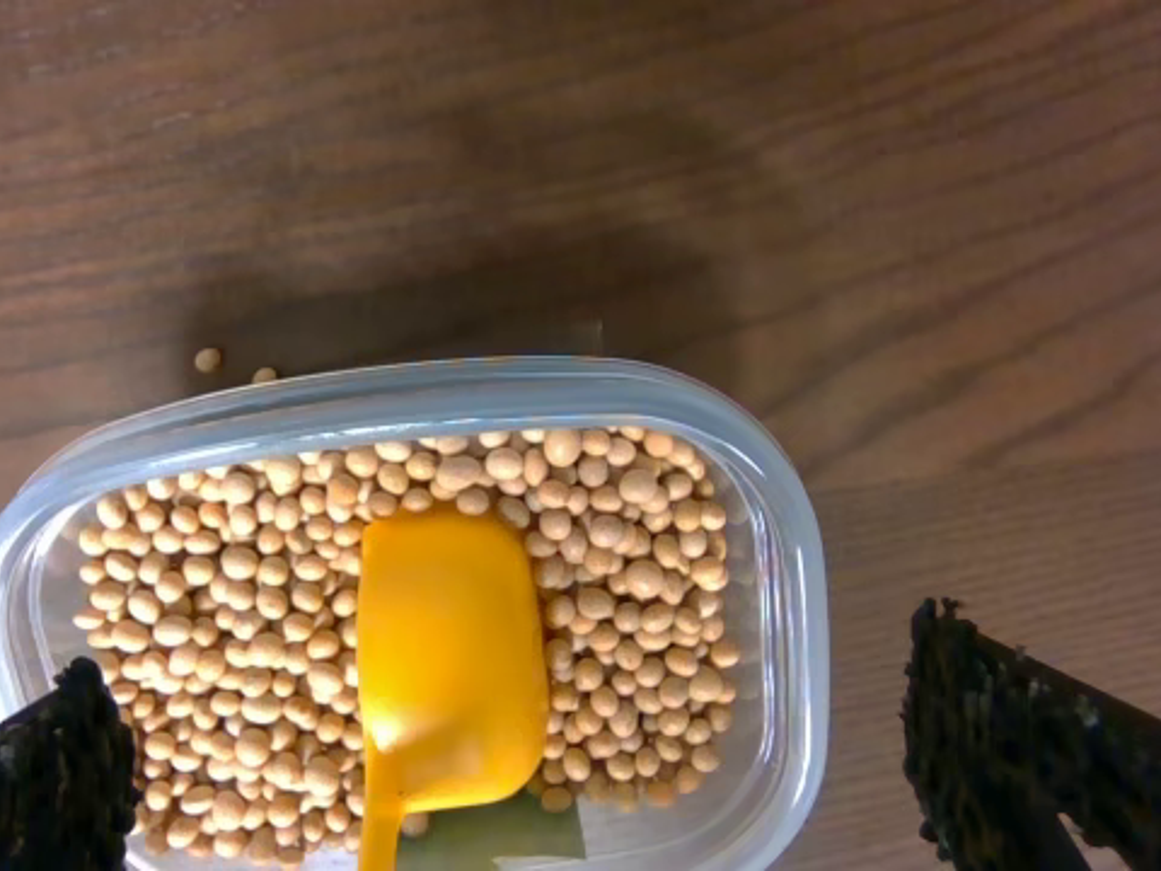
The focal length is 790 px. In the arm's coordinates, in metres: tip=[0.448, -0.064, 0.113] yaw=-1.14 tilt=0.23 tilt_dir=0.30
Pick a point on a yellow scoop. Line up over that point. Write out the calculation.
Yellow scoop: at (453, 673)
Going straight down, the gripper lands at: (478, 545)
Gap right in the image ≈ -0.005 m
Gap up in the image ≈ -0.023 m
Image right, in the arm's axes = (cos(yaw), sin(yaw)) = (cos(-1.14), sin(-1.14)) = (0.418, -0.909)
Image up, in the arm's axes = (-sin(yaw), cos(yaw)) = (0.909, 0.418)
Move = gap right · image right + gap up · image up = -0.005 · (0.418, -0.909) + (-0.023) · (0.909, 0.418) = (-0.023, -0.005) m
New position = tip + move = (0.448, -0.064) + (-0.023, -0.005) = (0.425, -0.069) m
Distance to move = √((-0.023)² + (-0.005)²) = 0.024 m
Already lined up (within 0.02 m)? 0.024 ≥ 0.02, so no
